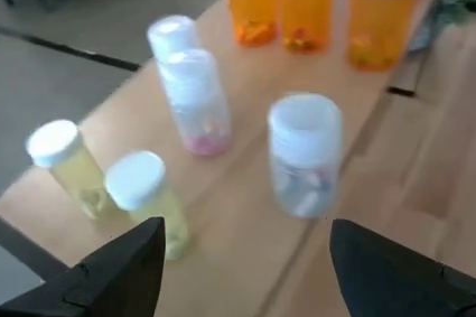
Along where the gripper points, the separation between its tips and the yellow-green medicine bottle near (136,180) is 0.05 m.
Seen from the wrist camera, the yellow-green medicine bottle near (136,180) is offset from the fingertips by 0.05 m to the left.
